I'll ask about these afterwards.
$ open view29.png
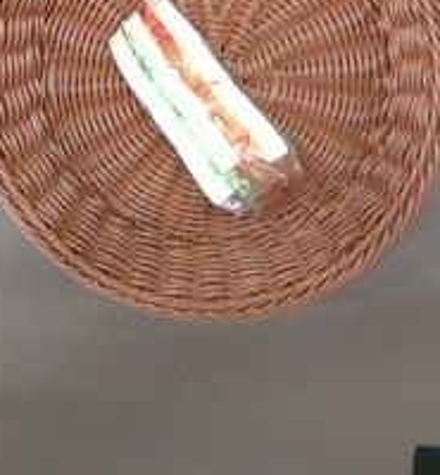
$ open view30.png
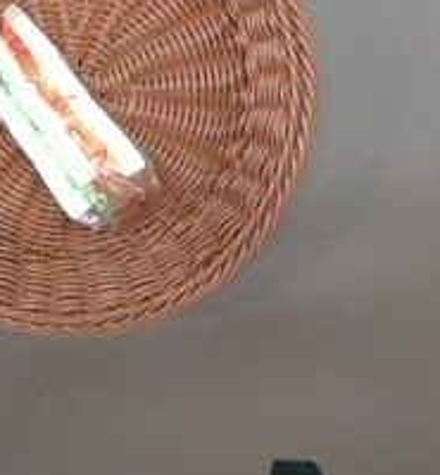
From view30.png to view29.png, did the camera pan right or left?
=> left
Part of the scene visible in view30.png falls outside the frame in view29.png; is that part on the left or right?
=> right
